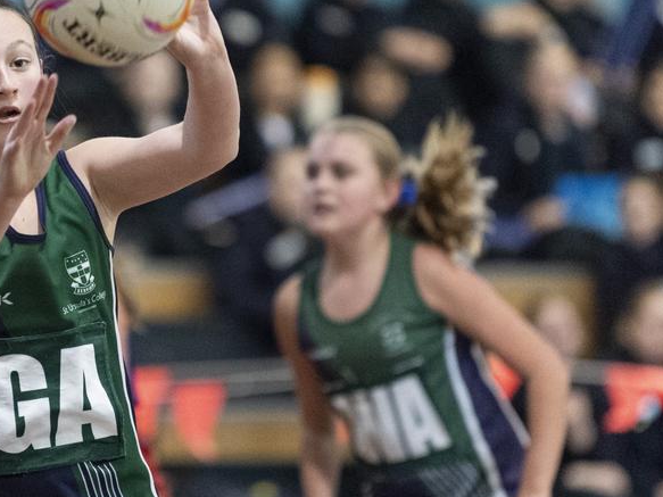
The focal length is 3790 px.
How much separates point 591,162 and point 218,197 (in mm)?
2639

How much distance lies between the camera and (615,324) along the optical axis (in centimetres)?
1801

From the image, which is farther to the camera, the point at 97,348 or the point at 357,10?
the point at 357,10

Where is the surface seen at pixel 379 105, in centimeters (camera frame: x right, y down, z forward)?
(25, -74, 1952)

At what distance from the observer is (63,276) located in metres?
6.85

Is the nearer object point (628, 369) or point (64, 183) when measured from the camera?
point (64, 183)

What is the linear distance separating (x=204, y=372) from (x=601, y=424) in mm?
1846

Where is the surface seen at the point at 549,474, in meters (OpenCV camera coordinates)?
(0.55, 0.57, 9.50)

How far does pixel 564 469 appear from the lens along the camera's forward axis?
1606cm

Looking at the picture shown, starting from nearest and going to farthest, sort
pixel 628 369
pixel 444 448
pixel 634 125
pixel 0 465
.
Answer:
pixel 0 465 → pixel 444 448 → pixel 628 369 → pixel 634 125

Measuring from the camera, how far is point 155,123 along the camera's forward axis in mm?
18805

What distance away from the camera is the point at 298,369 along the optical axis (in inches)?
404

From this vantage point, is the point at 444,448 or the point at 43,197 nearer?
the point at 43,197

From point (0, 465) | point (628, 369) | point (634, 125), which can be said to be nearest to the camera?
point (0, 465)

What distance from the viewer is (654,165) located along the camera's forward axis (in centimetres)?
2081

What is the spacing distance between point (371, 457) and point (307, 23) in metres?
12.0

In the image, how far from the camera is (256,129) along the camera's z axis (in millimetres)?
19239

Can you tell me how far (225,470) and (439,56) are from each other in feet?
15.7

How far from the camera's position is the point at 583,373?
16.7 meters

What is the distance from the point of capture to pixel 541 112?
66.4 ft

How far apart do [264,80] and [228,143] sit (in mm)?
12486

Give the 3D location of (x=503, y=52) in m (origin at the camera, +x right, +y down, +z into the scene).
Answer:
(0.97, -1.11, 21.53)

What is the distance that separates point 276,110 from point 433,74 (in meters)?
1.93
